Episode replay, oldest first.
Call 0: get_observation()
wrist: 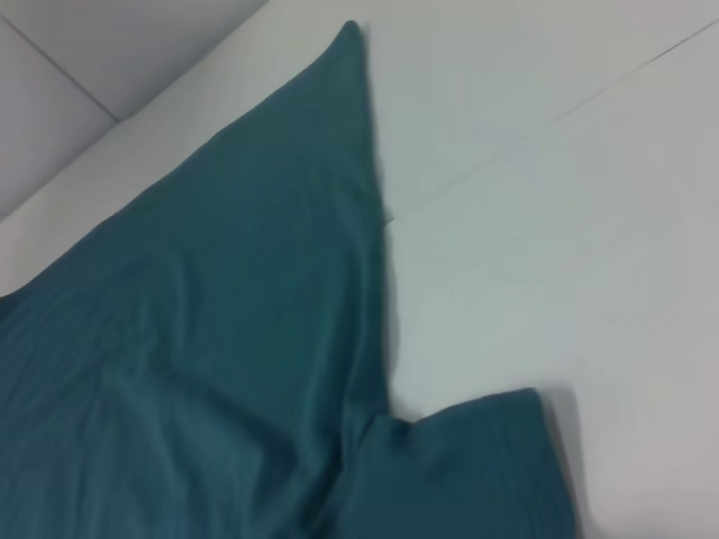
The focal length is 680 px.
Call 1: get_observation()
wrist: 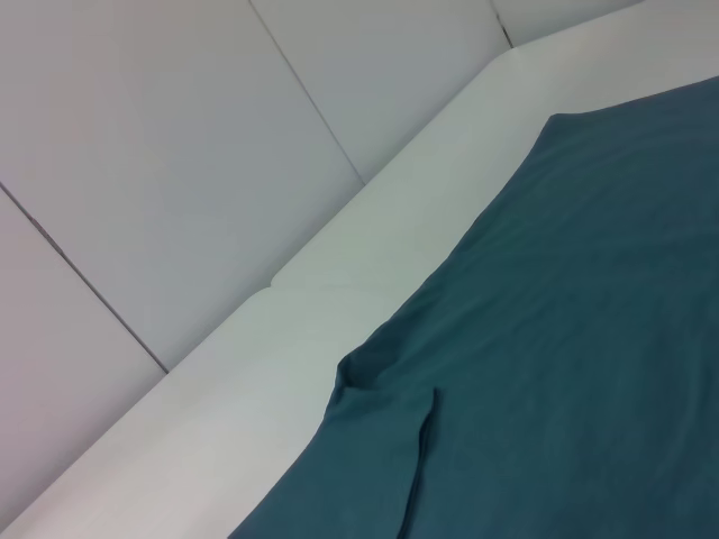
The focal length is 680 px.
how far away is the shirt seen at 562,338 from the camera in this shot I'd say 44.1 cm.
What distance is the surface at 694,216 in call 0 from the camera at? Somewhere near 26.7 cm.
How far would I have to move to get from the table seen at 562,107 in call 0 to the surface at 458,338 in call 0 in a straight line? I'd say 14.2 cm.
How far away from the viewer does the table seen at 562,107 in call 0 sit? It's about 35.9 cm away.
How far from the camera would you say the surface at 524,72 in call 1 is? The surface at 524,72 in call 1 sits about 97.1 cm away.
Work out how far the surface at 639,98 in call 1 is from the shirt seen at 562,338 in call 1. I'd say 35.5 cm.
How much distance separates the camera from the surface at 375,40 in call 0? I'd estimate 57.8 cm.
